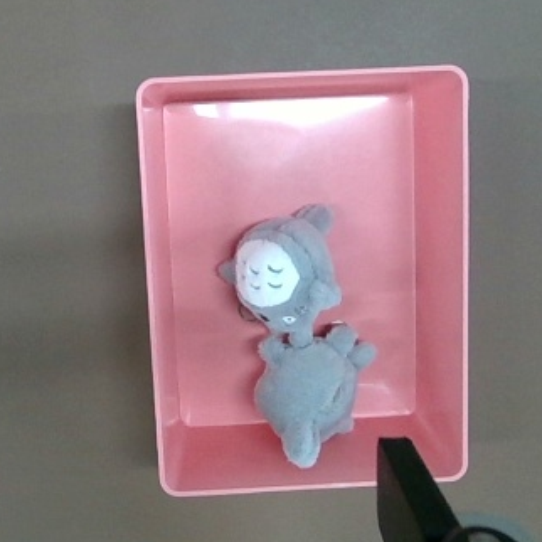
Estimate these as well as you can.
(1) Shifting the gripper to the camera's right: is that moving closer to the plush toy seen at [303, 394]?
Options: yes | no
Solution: yes
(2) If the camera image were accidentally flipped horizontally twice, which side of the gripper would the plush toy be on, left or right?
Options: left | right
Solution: right
